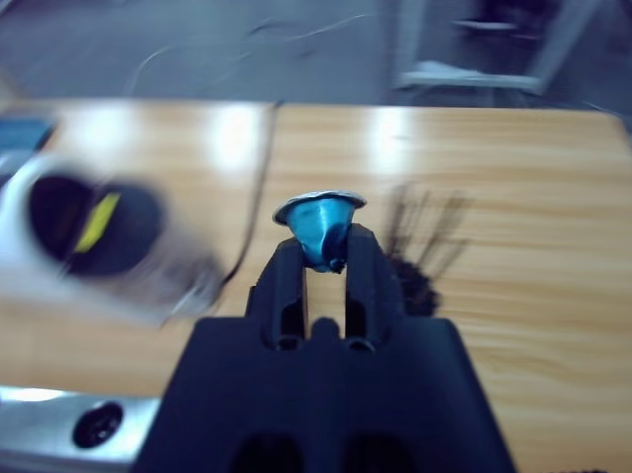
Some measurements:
| depth at the blue capsule | 0.109 meters |
